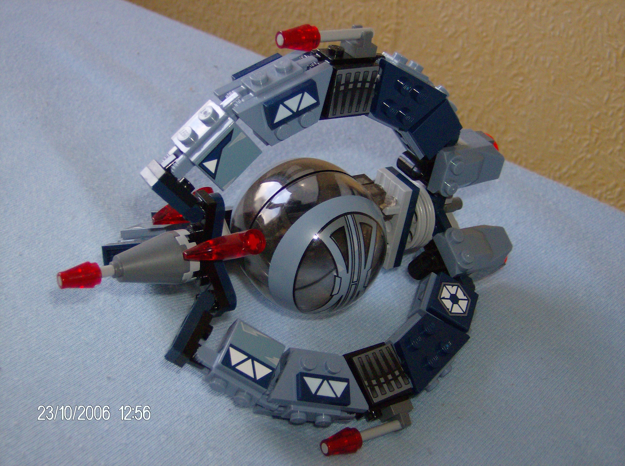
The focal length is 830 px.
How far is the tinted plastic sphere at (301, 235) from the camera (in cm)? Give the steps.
Edges: (231, 227), (386, 227)
Real size: about 5.0 cm
Size in the image = 386 - 231 = 155 px
Distance = focal length * real size / size in the image = 830 * 5.0 / 155 = 26.8 cm
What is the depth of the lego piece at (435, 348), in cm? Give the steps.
Edges: (467, 334), (414, 392)
Real size: about 2.5 cm
Size in the image = sqrt((467 - 414)^2 + (392 - 334)^2) = 79 px
Distance = focal length * real size / size in the image = 830 * 2.5 / 79 = 26.3 cm
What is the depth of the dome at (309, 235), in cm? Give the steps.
Edges: (230, 227), (386, 228)
Real size: about 5.0 cm
Size in the image = sqrt((386 - 230)^2 + (228 - 227)^2) = 156 px
Distance = focal length * real size / size in the image = 830 * 5.0 / 156 = 26.6 cm
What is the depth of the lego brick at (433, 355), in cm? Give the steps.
Edges: (467, 334), (414, 392)
Real size: about 2.5 cm
Size in the image = sqrt((467 - 414)^2 + (392 - 334)^2) = 79 px
Distance = focal length * real size / size in the image = 830 * 2.5 / 79 = 26.3 cm
